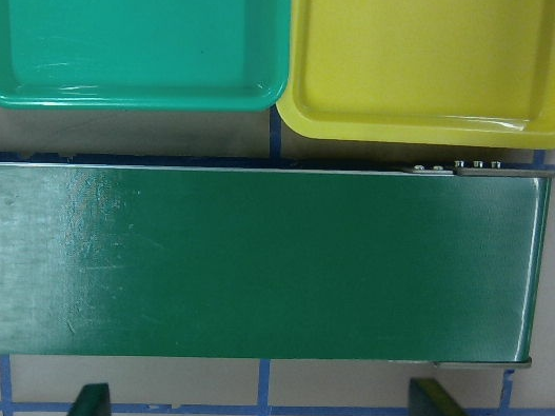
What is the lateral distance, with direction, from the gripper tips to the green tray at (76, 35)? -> 131 mm to the left.
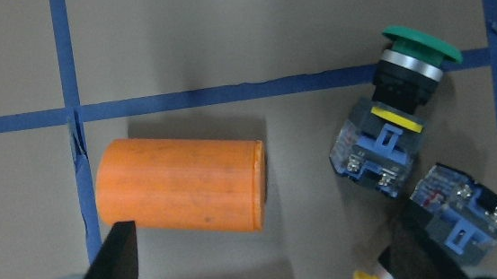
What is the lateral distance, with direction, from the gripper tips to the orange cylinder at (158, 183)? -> 46 mm to the left.
